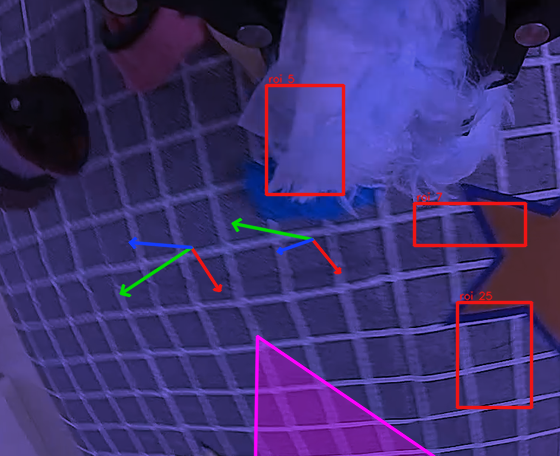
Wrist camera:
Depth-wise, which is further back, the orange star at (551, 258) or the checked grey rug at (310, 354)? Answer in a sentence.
The checked grey rug lies farther out.

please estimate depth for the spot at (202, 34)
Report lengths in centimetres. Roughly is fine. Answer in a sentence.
It's about 26 centimetres away.

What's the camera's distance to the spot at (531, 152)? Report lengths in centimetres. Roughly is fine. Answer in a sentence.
That's 23 centimetres.

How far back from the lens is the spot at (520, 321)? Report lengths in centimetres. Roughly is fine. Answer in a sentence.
The depth is 26 centimetres.

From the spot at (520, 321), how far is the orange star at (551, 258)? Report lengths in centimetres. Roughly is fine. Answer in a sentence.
The distance is about 5 centimetres.

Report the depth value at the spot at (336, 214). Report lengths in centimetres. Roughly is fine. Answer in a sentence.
The spot at (336, 214) sits about 27 centimetres away.

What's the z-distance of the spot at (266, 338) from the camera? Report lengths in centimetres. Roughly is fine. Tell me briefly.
Around 33 centimetres.

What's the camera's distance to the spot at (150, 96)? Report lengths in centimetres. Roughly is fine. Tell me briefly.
Estimated at 29 centimetres.

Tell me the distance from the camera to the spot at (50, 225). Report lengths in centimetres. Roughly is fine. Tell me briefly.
About 35 centimetres from the camera.

